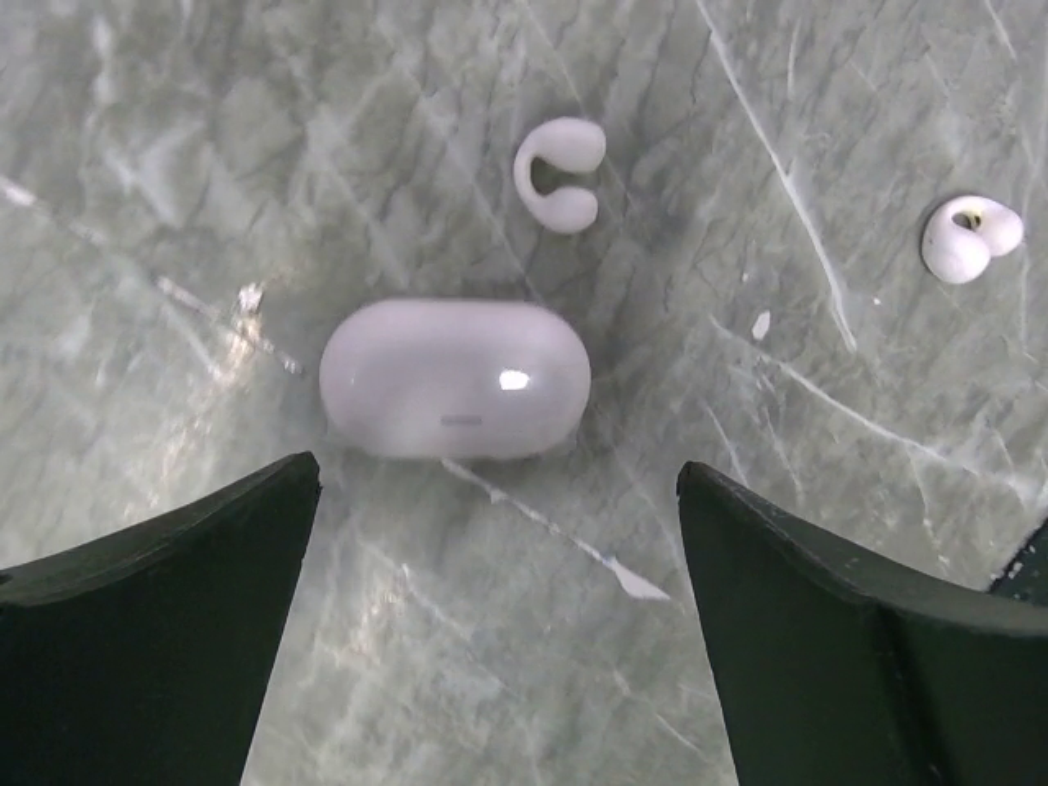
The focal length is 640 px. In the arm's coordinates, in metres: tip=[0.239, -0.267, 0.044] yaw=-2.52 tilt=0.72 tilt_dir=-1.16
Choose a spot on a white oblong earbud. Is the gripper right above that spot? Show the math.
White oblong earbud: at (973, 230)
Where the gripper would land: (490, 458)
Error right in the picture ≈ 0.147 m
Error up in the picture ≈ 0.061 m
Picture right, in the arm's axes = (cos(yaw), sin(yaw)) = (cos(-2.52), sin(-2.52)) = (-0.813, -0.582)
Picture up, in the arm's axes = (-sin(yaw), cos(yaw)) = (0.582, -0.813)
Move = error right × picture right + error up × picture up = 0.147 × (-0.813, -0.582) + 0.061 × (0.582, -0.813) = (-0.084, -0.135) m
New position = tip + move = (0.239, -0.267) + (-0.084, -0.135) = (0.155, -0.402) m
Distance to move = √((-0.084)² + (-0.135)²) = 0.159 m
Lined up (within 0.02 m)? 0.159 ≥ 0.02, so no
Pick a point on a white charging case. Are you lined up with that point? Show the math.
White charging case: at (423, 377)
Where the gripper would land: (490, 458)
Error right in the picture ≈ -0.016 m
Error up in the picture ≈ 0.022 m
Picture right, in the arm's axes = (cos(yaw), sin(yaw)) = (cos(-2.52), sin(-2.52)) = (-0.813, -0.582)
Picture up, in the arm's axes = (-sin(yaw), cos(yaw)) = (0.582, -0.813)
Move = error right × picture right + error up × picture up = -0.016 × (-0.813, -0.582) + 0.022 × (0.582, -0.813) = (0.026, -0.009) m
New position = tip + move = (0.239, -0.267) + (0.026, -0.009) = (0.265, -0.276) m
Distance to move = √(0.026² + (-0.009)²) = 0.028 m
Lined up (within 0.02 m)? 0.028 ≥ 0.02, so no
